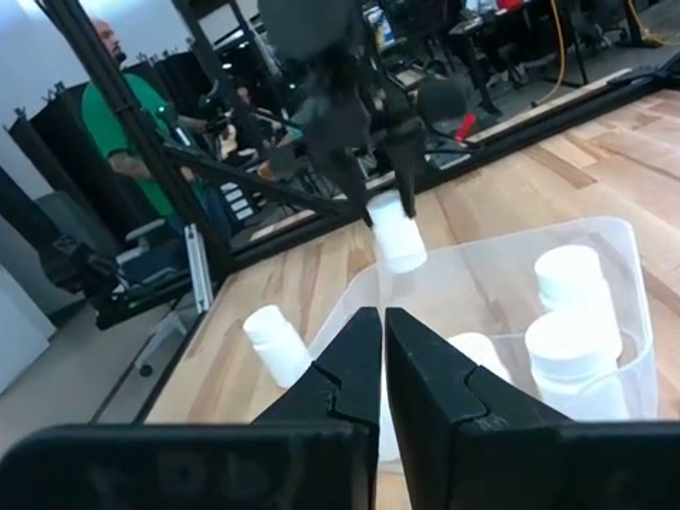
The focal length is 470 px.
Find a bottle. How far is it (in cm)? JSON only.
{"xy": [274, 340], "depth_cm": 41.4}
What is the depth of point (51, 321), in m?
4.356
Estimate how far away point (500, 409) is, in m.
0.062
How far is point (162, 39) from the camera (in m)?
3.566
